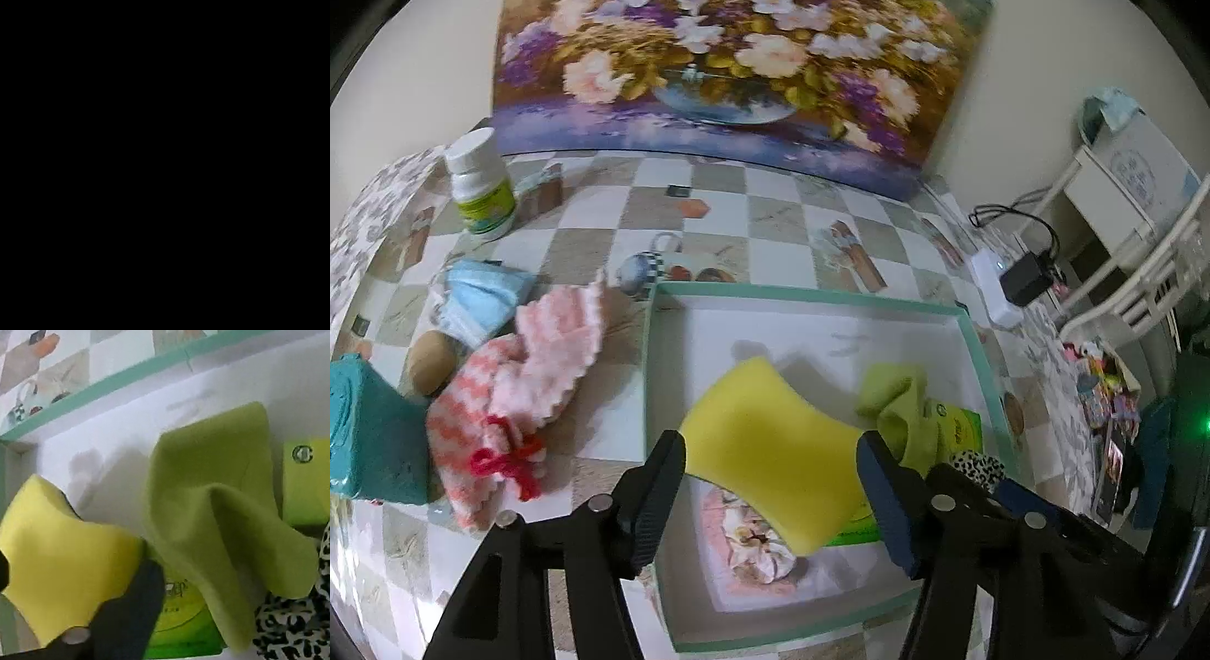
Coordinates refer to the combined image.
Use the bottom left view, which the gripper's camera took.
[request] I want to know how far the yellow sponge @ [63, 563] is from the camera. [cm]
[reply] ~17.1 cm
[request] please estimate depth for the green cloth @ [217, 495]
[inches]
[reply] ~5.7 in
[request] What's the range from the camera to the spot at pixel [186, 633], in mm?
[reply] ~167 mm
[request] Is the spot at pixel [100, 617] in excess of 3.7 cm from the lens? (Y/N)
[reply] Y
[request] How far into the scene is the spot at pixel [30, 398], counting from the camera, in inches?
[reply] ~12.4 in
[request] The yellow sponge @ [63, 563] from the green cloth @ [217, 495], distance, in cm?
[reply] ~8.6 cm
